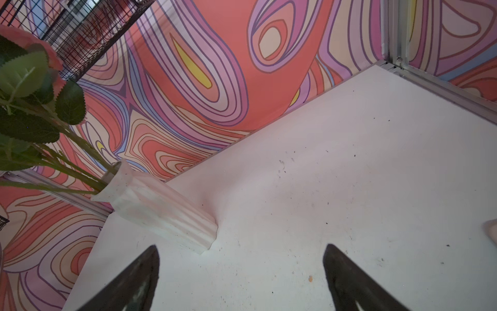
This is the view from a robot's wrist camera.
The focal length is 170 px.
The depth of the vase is 299 millimeters.
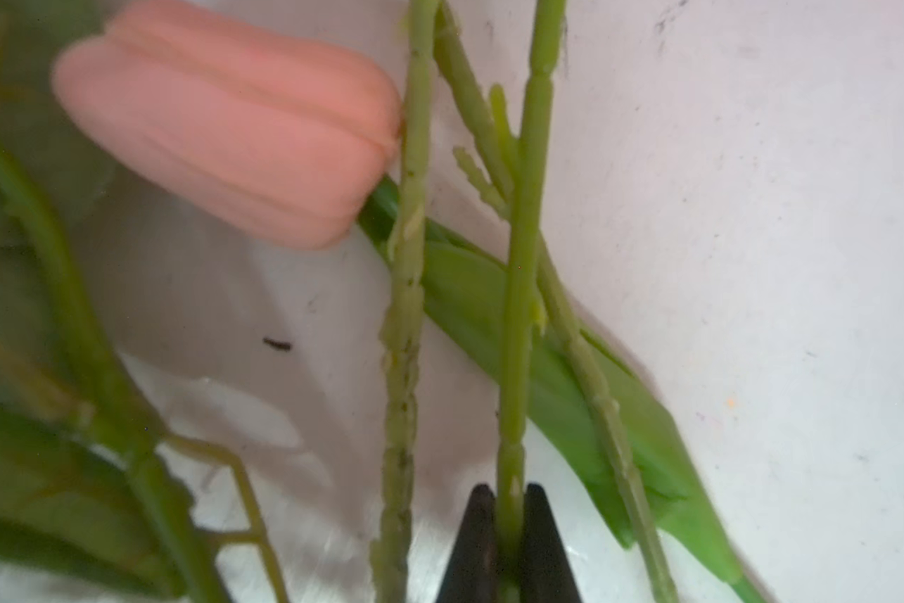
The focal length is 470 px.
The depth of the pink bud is 66 millimeters.
